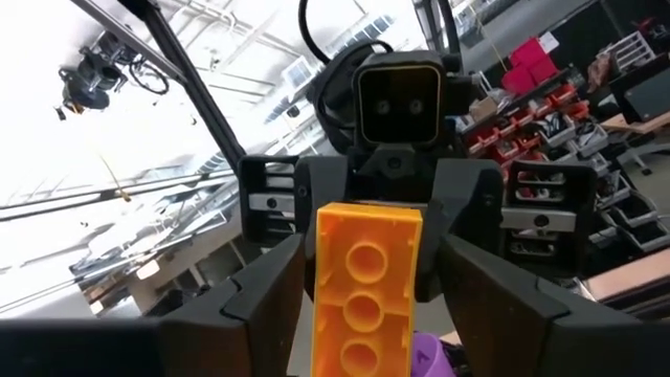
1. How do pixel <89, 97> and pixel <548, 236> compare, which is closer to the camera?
When pixel <89, 97> and pixel <548, 236> are compared by distance to the camera, the closer is pixel <548, 236>.
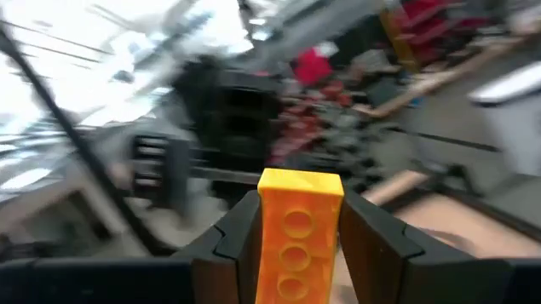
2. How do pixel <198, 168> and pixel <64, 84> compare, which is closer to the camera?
When pixel <198, 168> and pixel <64, 84> are compared by distance to the camera, the closer is pixel <198, 168>.
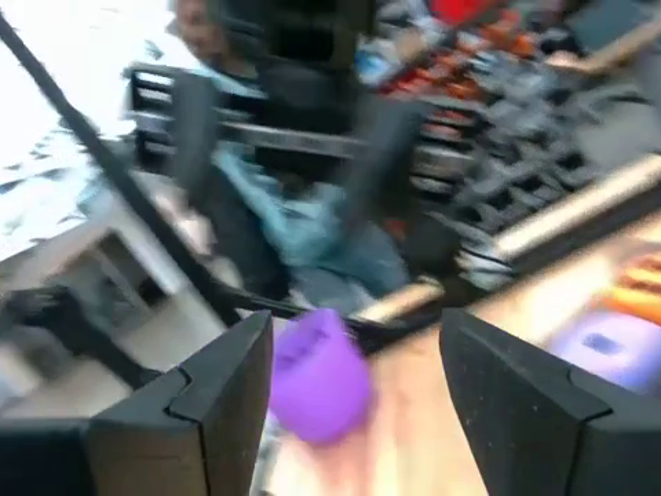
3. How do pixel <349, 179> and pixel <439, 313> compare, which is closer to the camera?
When pixel <349, 179> and pixel <439, 313> are compared by distance to the camera, the closer is pixel <349, 179>.
